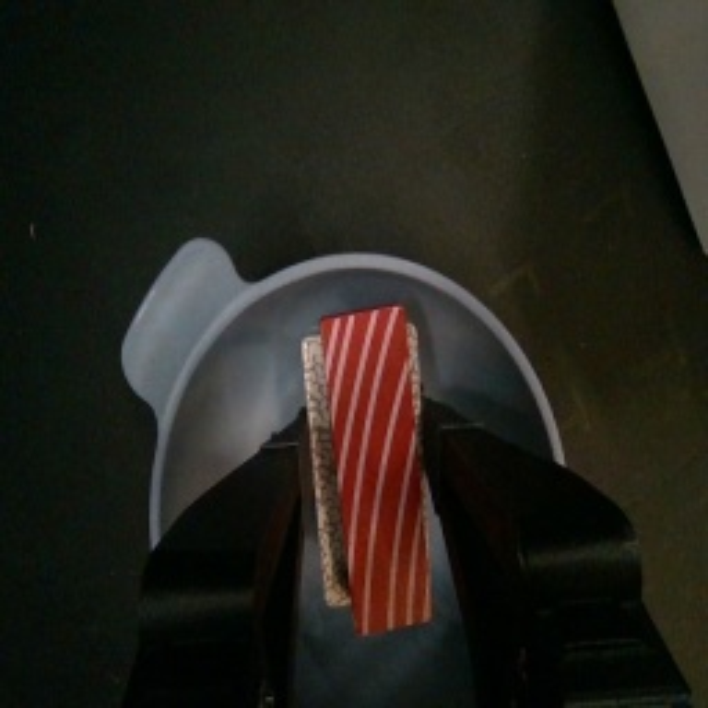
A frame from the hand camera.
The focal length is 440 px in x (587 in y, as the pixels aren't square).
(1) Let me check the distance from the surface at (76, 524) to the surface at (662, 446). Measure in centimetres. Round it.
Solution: 24
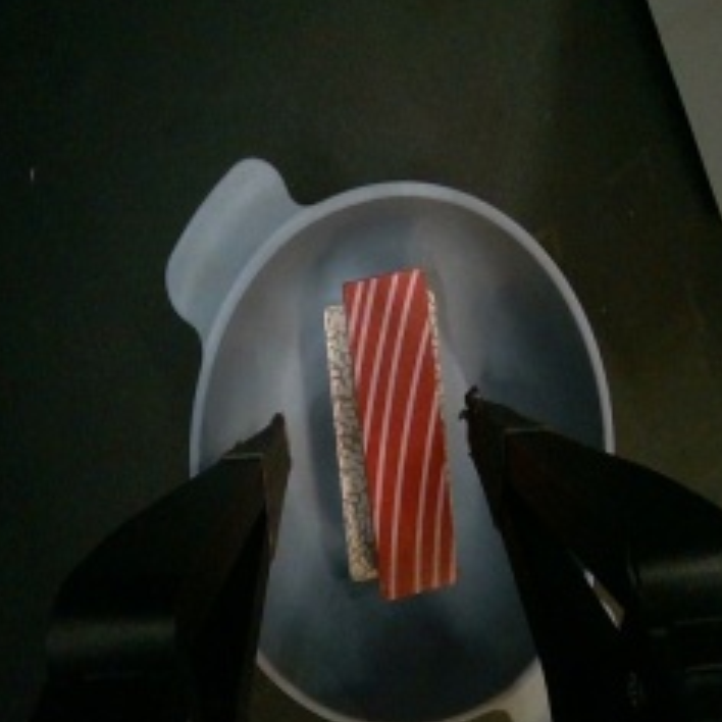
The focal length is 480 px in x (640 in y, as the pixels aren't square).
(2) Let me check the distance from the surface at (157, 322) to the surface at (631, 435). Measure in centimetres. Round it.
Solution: 19
